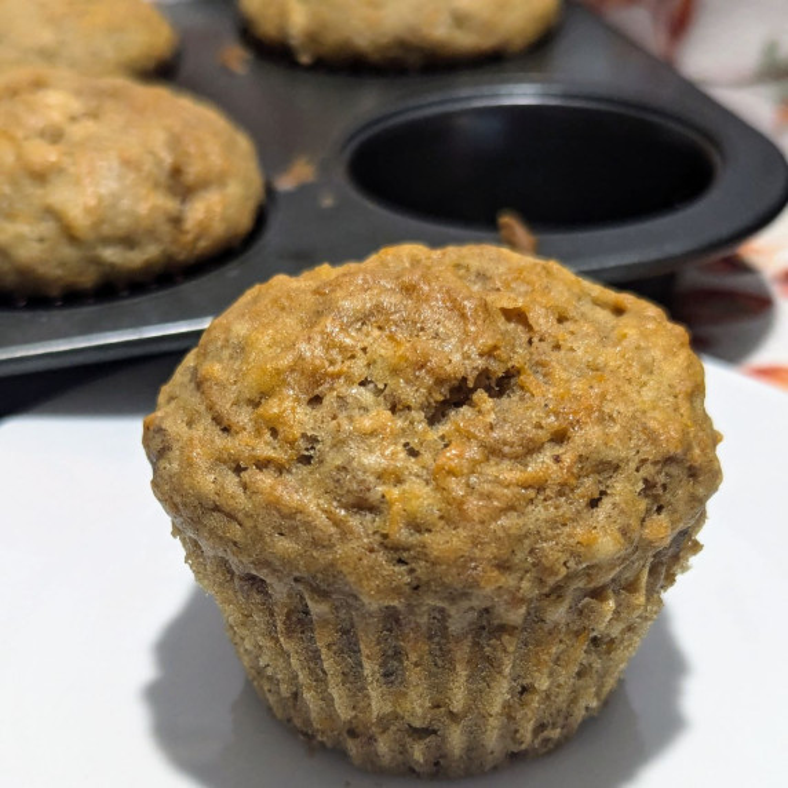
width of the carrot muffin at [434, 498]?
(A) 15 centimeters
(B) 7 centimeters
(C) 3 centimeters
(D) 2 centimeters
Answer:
(B)
